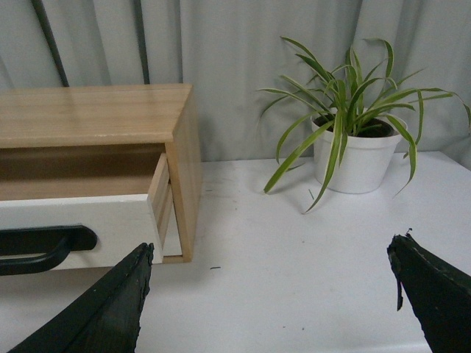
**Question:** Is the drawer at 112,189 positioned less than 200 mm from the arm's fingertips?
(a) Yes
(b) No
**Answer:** b

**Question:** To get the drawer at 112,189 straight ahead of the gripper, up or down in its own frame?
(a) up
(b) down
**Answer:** b

